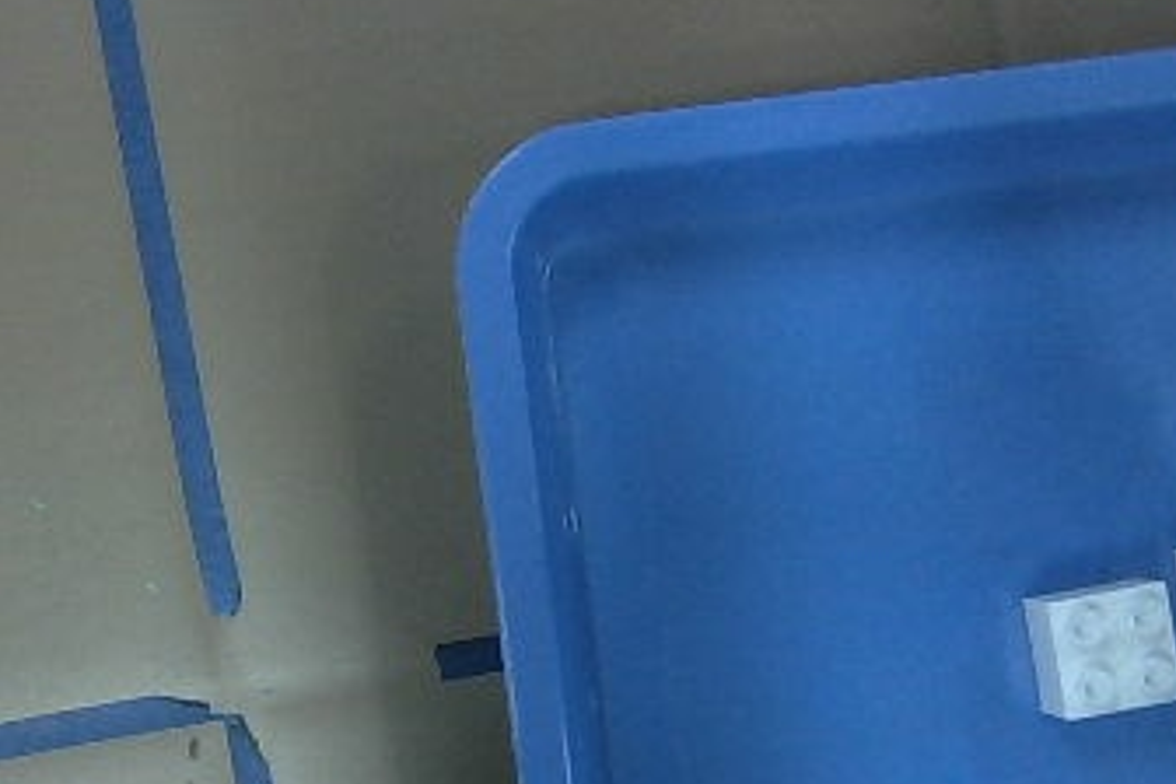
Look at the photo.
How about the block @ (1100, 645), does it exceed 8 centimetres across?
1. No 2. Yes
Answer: 1
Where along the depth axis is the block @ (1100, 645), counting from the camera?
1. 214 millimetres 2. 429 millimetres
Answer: 2
